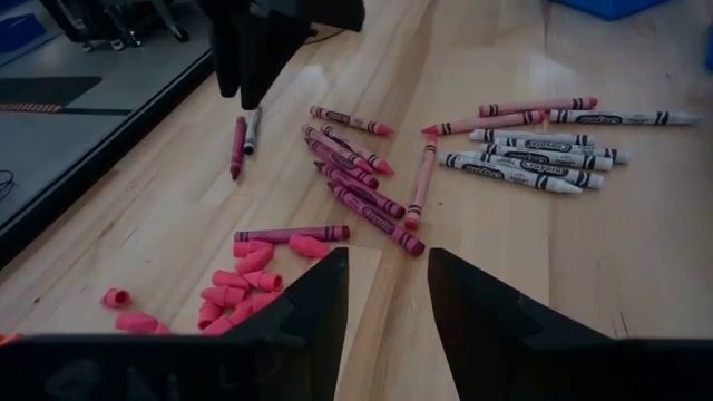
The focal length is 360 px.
With respect to the gripper, is the grey crayons @ (535, 156) located on the left or on the right?
Options: left | right
right
With respect to the gripper, is the dark red crayons @ (355, 183) located on the left or on the right?
Options: left | right
left
In the direction the gripper is pointing, how far off is the grey crayons @ (535, 156)?
Options: 1041 millimeters | 539 millimeters | 279 millimeters | 145 millimeters
145 millimeters
